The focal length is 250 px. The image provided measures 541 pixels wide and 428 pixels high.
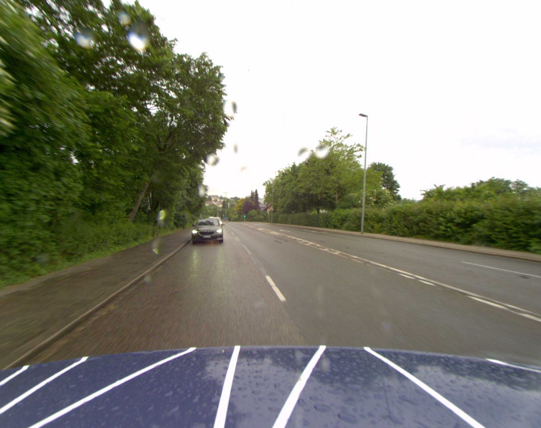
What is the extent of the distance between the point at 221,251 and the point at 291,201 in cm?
3773

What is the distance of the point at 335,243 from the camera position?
15717 millimetres

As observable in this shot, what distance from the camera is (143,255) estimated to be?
31.8ft

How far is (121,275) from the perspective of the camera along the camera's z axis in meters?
6.48

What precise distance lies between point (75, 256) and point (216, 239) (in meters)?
8.25

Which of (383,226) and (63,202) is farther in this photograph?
(383,226)

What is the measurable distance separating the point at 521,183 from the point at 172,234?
301 feet

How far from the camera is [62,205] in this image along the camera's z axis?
17.7 feet

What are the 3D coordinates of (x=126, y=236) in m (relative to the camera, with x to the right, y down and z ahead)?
(-6.20, 0.97, 10.03)

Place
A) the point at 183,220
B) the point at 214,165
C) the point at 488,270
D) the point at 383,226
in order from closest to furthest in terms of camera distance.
the point at 488,270, the point at 214,165, the point at 383,226, the point at 183,220

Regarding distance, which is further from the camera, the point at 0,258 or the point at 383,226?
the point at 383,226

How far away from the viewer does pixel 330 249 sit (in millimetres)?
12391

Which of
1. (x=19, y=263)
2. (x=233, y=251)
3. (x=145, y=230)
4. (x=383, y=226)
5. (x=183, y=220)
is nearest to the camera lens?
(x=19, y=263)

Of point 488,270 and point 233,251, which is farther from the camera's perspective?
point 233,251

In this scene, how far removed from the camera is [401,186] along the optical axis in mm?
58950

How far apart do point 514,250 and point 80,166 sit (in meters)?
17.9

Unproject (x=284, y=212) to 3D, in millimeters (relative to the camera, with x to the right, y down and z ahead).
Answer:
(2700, -286, 59379)

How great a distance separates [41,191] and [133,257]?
15.6ft

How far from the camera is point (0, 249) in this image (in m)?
4.03

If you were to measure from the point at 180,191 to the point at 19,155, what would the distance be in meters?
17.2

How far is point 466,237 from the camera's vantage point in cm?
1572

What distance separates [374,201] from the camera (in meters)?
31.1

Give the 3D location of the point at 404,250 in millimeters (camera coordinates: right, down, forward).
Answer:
(6476, 1823, 13495)
